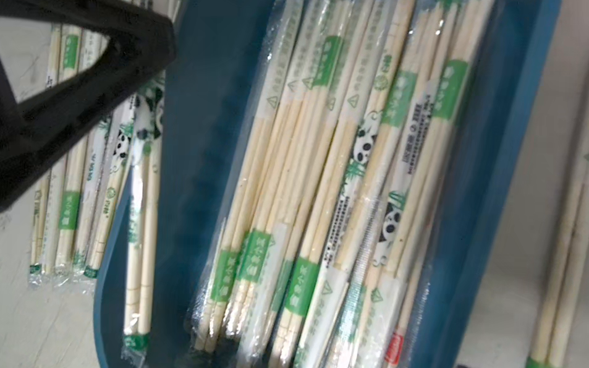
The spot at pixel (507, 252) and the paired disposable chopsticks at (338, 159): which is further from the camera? When the spot at pixel (507, 252) and the paired disposable chopsticks at (338, 159) are compared by camera distance, the farther is the paired disposable chopsticks at (338, 159).
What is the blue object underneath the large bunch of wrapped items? It is a blue plastic tray or bin with raised sides.
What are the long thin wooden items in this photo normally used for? They are used for picking up food and eating it.
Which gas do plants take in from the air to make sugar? Carbon dioxide
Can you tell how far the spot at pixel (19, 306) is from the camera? The spot at pixel (19, 306) lies at roughly 13.8 in from the camera.
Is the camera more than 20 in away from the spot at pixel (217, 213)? no
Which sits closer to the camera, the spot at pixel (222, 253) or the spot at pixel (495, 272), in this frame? The spot at pixel (222, 253) and the spot at pixel (495, 272) differ in depth, and the closer of them is the spot at pixel (495, 272).
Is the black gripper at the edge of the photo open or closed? Can't tell from this view
